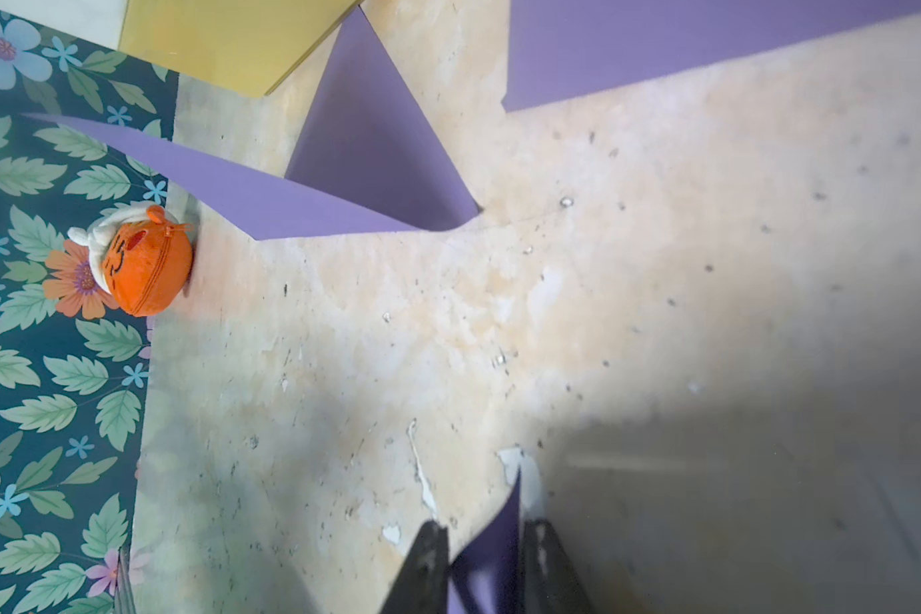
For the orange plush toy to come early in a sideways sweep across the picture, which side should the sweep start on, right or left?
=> left
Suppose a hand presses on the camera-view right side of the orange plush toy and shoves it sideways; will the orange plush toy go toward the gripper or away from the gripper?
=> away from the gripper
